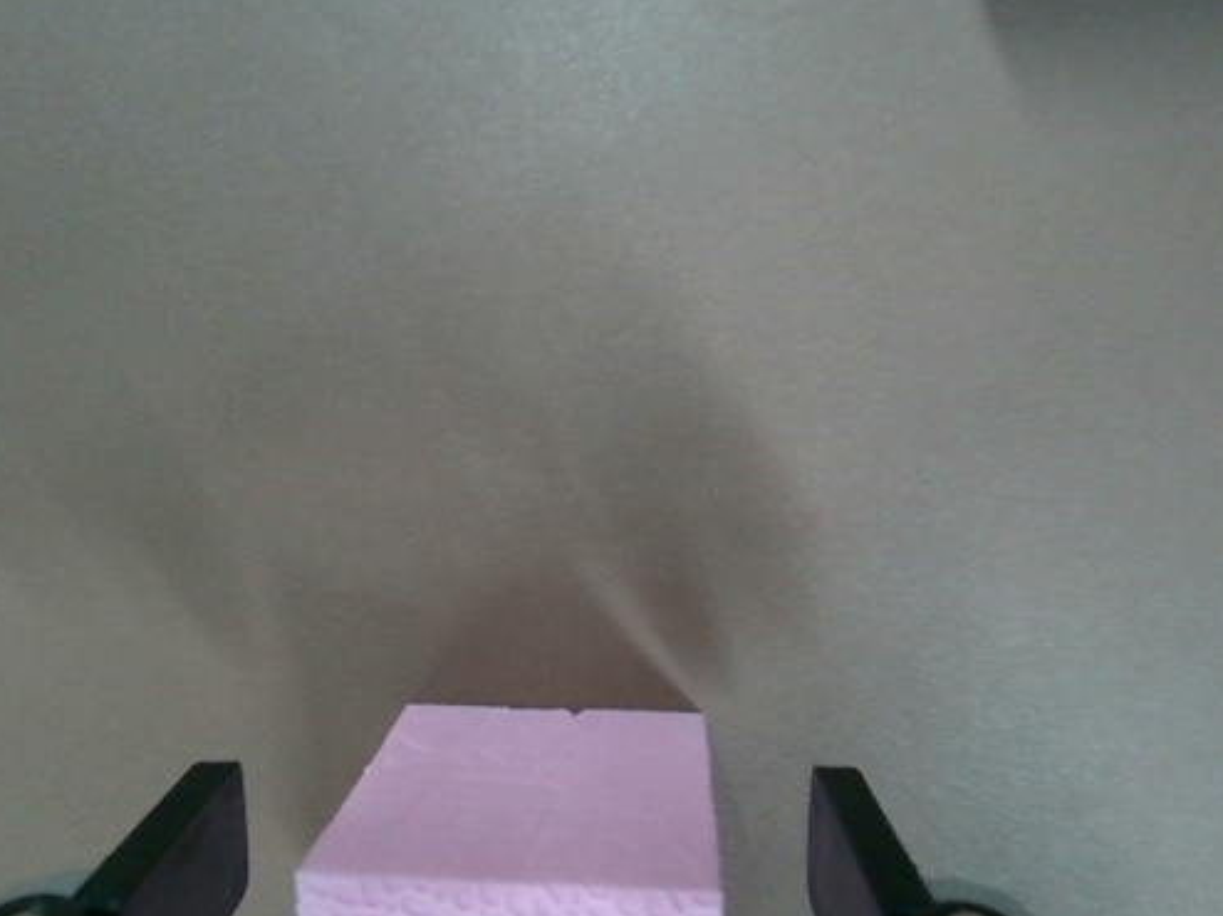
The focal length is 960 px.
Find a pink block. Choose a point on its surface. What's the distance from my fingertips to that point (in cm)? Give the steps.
Where the fingertips would meet: pixel (526, 821), depth ≈ 16.4 cm
Pink block: pixel (511, 882), depth ≈ 13.5 cm
Ahead = object depth - fingertip depth = 13.5 - 16.4 = -2.9 cm
Right of the fingertips ≈ 0.0 cm
Down from the fingertips ≈ -0.2 cm
Distance = √(ahead² + right² + down²) = √((-2.9)² + 0.0² + (-0.2)²) = 2.9 cm
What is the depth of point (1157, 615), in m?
0.179
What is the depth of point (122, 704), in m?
0.201
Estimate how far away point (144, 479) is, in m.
0.195
